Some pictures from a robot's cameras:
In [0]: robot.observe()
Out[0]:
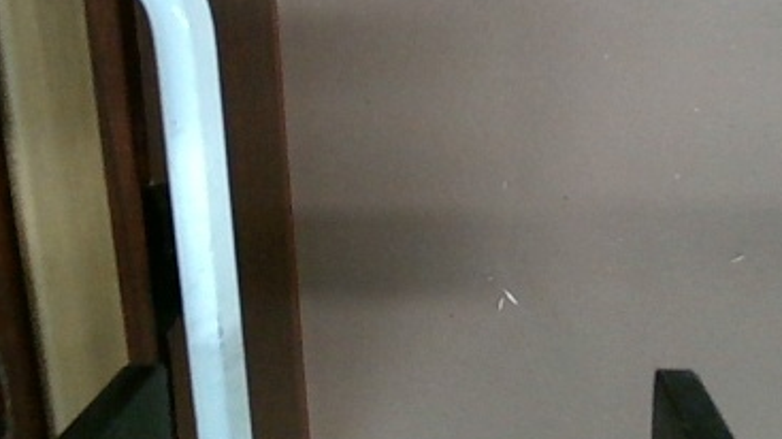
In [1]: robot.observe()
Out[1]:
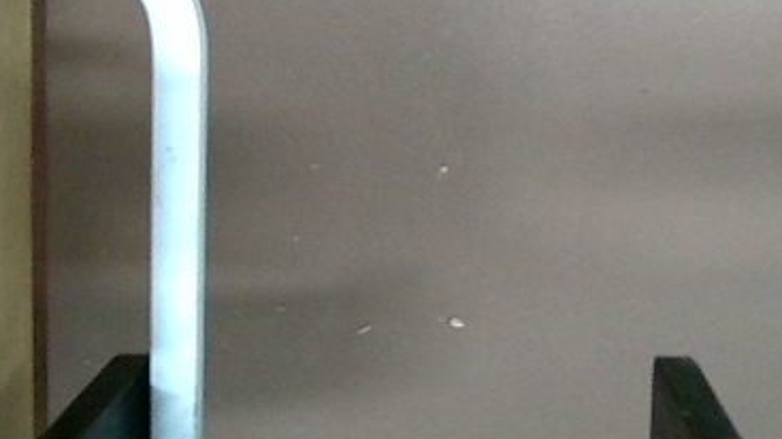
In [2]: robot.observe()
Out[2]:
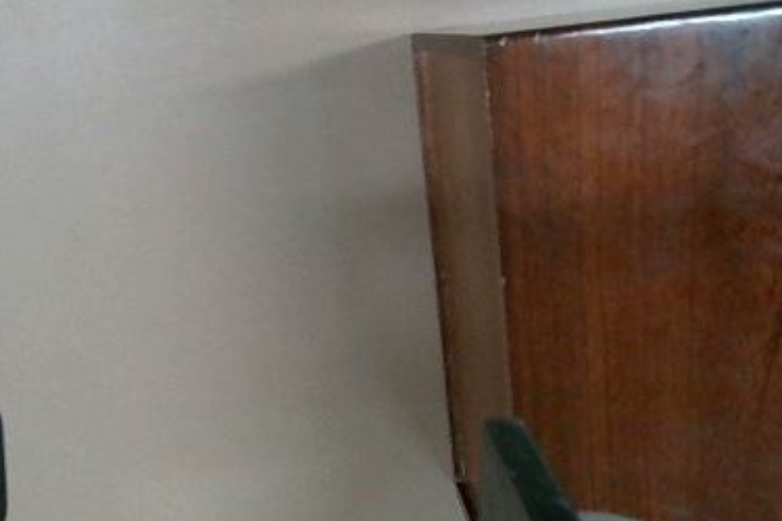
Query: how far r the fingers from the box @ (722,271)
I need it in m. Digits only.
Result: 0.298
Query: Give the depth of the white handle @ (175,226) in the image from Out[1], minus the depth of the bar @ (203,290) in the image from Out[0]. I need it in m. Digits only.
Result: -0.032
